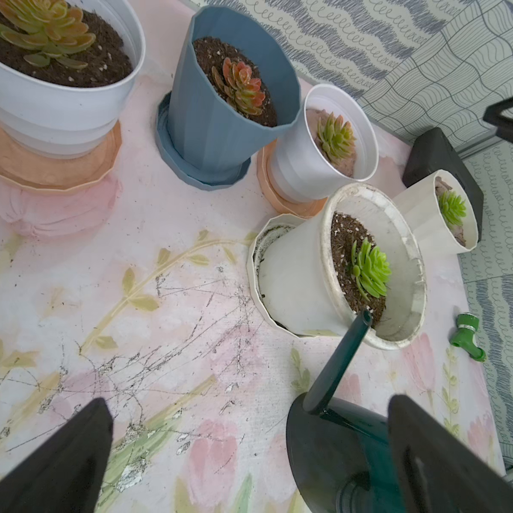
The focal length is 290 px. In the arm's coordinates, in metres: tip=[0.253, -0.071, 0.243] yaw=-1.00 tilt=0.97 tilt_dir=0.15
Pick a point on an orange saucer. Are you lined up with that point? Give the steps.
Orange saucer: at (31, 172)
Where the gripper would land if lowered vertically: (128, 388)
Offset right in the picture ≈ -0.117 m
Offset up in the picture ≈ 0.181 m
Picture right, in the arm's axes = (cos(yaw), sin(yaw)) = (cos(-1.00), sin(-1.00)) = (0.540, -0.841)
Picture up, in the arm's axes = (-sin(yaw), cos(yaw)) = (0.841, 0.540)
Move = offset right × picture right + offset up × picture up = -0.117 × (0.540, -0.841) + 0.181 × (0.841, 0.540) = (0.089, 0.196) m
Goal = tip + move = (0.253, -0.071) + (0.089, 0.196) = (0.342, 0.125) m
Length of the move = √(0.089² + 0.196²) = 0.215 m
Lined up (within 0.02 m)? 0.215 ≥ 0.02, so no
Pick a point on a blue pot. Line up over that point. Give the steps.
Blue pot: at (216, 137)
Where the gripper would land if lowered vertically: (128, 388)
Offset right in the picture ≈ 0.038 m
Offset up in the picture ≈ 0.225 m
Picture right, in the arm's axes = (cos(yaw), sin(yaw)) = (cos(-1.00), sin(-1.00)) = (0.540, -0.841)
Picture up, in the arm's axes = (-sin(yaw), cos(yaw)) = (0.841, 0.540)
Move = offset right × picture right + offset up × picture up = 0.038 × (0.540, -0.841) + 0.225 × (0.841, 0.540) = (0.210, 0.090) m
Goal = tip + move = (0.253, -0.071) + (0.210, 0.090) = (0.463, 0.019) m
Length of the move = √(0.210² + 0.090²) = 0.228 m
Lined up before moving (within 0.02 m)? 0.228 ≥ 0.02, so no
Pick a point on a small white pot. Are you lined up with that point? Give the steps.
Small white pot: at (305, 177)
Where the gripper would land if lowered vertically: (128, 388)
Offset right in the picture ≈ 0.165 m
Offset up in the picture ≈ 0.231 m
Picture right, in the arm's axes = (cos(yaw), sin(yaw)) = (cos(-1.00), sin(-1.00)) = (0.540, -0.841)
Picture up, in the arm's axes = (-sin(yaw), cos(yaw)) = (0.841, 0.540)
Move = offset right × picture right + offset up × picture up = 0.165 × (0.540, -0.841) + 0.231 × (0.841, 0.540) = (0.283, -0.014) m
Goal = tip + move = (0.253, -0.071) + (0.283, -0.014) = (0.536, -0.085) m
Length of the move = √(0.283² + (-0.014)²) = 0.283 m
Lined up (within 0.02 m)? 0.283 ≥ 0.02, so no
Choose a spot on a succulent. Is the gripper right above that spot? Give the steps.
Succulent: at (57, 34)
Where the gripper would land if lowered vertically: (128, 388)
Offset right in the picture ≈ -0.105 m
Offset up in the picture ≈ 0.233 m
Picture right, in the arm's axes = (cos(yaw), sin(yaw)) = (cos(-1.00), sin(-1.00)) = (0.540, -0.841)
Picture up, in the arm's axes = (-sin(yaw), cos(yaw)) = (0.841, 0.540)
Move = offset right × picture right + offset up × picture up = -0.105 × (0.540, -0.841) + 0.233 × (0.841, 0.540) = (0.139, 0.214) m
Goal = tip + move = (0.253, -0.071) + (0.139, 0.214) = (0.392, 0.143) m
Length of the move = √(0.139² + 0.214²) = 0.255 m
Lined up (within 0.02 m)? 0.255 ≥ 0.02, so no
